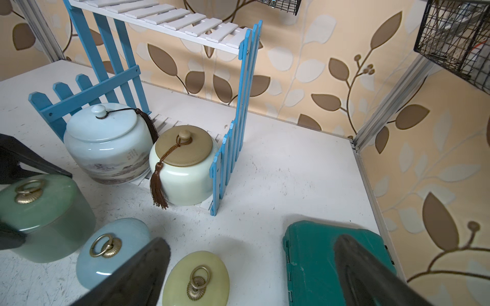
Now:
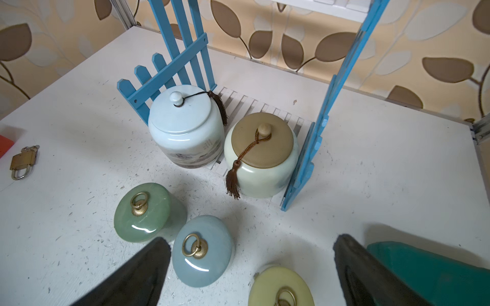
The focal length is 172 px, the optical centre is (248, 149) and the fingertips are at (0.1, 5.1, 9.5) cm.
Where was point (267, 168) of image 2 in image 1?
[188, 167]
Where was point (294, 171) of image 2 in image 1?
[217, 172]
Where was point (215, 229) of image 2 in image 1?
[133, 228]
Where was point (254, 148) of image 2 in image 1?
[175, 150]
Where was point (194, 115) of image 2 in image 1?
[117, 126]
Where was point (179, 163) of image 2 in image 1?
[99, 178]
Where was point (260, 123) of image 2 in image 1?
[181, 130]
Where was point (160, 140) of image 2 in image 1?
[77, 151]
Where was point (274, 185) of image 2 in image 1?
[199, 186]
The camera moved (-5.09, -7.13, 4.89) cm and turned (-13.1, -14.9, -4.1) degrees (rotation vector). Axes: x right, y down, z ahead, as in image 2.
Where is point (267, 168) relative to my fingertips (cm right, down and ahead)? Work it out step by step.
Match in image 1: (188, 167)
Lens distortion: small
Without the rotation = (188, 167) rotated by (13.1, 14.9, 4.1) degrees = (235, 125)
Parallax in y = 125 - 168 = -43 px
Pixels from centre = 125 - 149 = -24 px
Depth = (focal length × move down - pixels from centre × move ahead) / parallax = (172 × (-7.13) - (-24) × 4.89) / (-43) = (-1226.36 - (-117.36)) / (-43) = -1109 / (-43) = 25.8 cm
Right of the camera ≈ 2.8 cm
Down from the camera ≈ 2.7 cm
From the fingertips = (right, down, depth) - fingertips = (2.8, 2.7, 25.8) - (0.1, 5.1, 9.5) = (2.7, -2.4, 16.3) cm
Is that point where the fingertips would close? no
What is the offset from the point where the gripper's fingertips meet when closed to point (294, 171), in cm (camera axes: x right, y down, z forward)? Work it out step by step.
Match in image 1: (217, 172)
Lens distortion: small
Without the rotation = (217, 172) rotated by (13.1, 14.9, 4.1) degrees = (262, 132)
Parallax in y = 132 - 171 = -39 px
Pixels from centre = 132 - 149 = -17 px
Depth = (focal length × move down - pixels from centre × move ahead) / parallax = (172 × (-7.13) - (-17) × 4.89) / (-39) = (-1226.36 - (-83.13)) / (-39) = -1143.23 / (-39) = 29.3 cm
Right of the camera ≈ 7.6 cm
Down from the camera ≈ 3.5 cm
From the fingertips = (right, down, depth) - fingertips = (7.6, 3.5, 29.3) - (0.1, 5.1, 9.5) = (7.5, -1.6, 19.8) cm
Is that point where the fingertips would close? no
